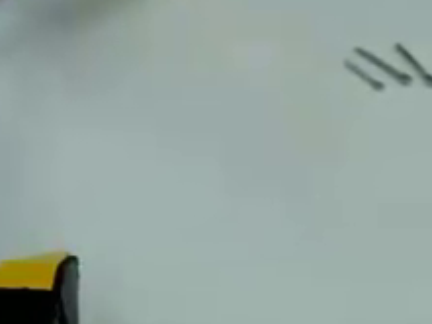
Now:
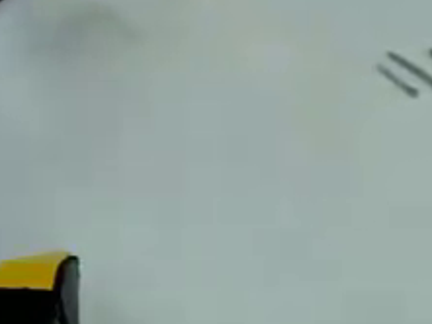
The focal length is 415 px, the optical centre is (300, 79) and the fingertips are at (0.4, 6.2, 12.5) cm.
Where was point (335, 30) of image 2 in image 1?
[307, 28]
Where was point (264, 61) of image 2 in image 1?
[239, 59]
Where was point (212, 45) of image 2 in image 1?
[187, 45]
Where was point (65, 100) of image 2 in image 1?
[48, 101]
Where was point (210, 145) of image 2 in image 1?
[187, 141]
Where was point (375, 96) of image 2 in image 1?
[354, 94]
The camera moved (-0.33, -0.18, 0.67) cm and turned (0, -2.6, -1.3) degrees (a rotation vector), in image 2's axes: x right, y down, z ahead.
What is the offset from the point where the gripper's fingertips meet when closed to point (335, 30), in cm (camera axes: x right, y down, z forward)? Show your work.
Same point in image 1: (307, 28)
Lens distortion: small
Without the rotation = (307, 28) rotated by (0, 2.6, 1.3) degrees = (327, 28)
Disparity in x = 327 - 335 = -8 px, too small to triangulate
Depth by eye ≈ 33.5 cm
Right of the camera = (x - centre x) · depth / focal length = (335 - 300) · 33.5 / 415 = 2.8 cm
Down from the camera = (y - centre y) · depth / focal length = (30 - 79) · 33.5 / 415 = -4.0 cm
From the fingertips = (right, down, depth) - fingertips = (2.8, -4.0, 33.5) - (0.4, 6.2, 12.5) = (2.4, -10.2, 21.0) cm
Between the fingers? no
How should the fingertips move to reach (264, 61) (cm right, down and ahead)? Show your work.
Same point in image 1: (239, 59)
Lens distortion: small
Without the rotation = (239, 59) rotated by (0, 2.6, 1.3) degrees = (259, 58)
Disparity in x = 259 - 264 = -5 px, too small to triangulate
Depth by eye ≈ 31.0 cm
Right of the camera = (x - centre x) · depth / focal length = (264 - 300) · 31.0 / 415 = -2.7 cm
Down from the camera = (y - centre y) · depth / focal length = (61 - 79) · 31.0 / 415 = -1.3 cm
From the fingertips = (right, down, depth) - fingertips = (-2.7, -1.3, 31.0) - (0.4, 6.2, 12.5) = (-3.1, -7.5, 18.5) cm
Between the fingers? no
